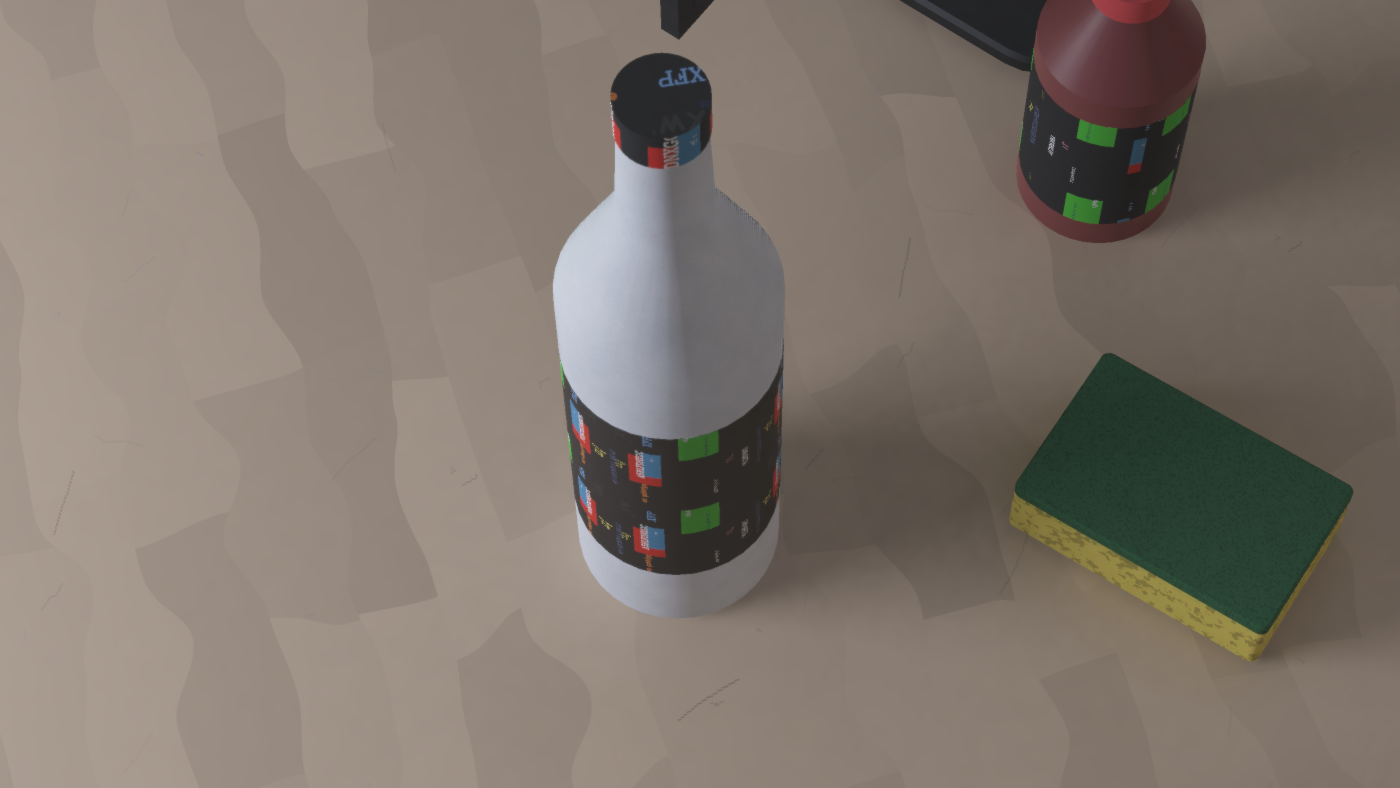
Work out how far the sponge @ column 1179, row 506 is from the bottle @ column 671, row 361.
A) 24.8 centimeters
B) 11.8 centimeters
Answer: A
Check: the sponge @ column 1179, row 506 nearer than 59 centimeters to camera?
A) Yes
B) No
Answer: B
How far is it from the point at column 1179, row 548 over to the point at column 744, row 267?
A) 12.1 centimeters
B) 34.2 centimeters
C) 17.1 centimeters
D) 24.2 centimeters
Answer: D
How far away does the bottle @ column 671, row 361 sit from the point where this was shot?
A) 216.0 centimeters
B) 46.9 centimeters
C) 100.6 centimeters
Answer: C
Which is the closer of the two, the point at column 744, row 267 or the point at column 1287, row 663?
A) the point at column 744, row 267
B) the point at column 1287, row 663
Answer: A
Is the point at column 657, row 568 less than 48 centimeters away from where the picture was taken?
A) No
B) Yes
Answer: A
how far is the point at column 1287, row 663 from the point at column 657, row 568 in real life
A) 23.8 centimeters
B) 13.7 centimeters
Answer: A
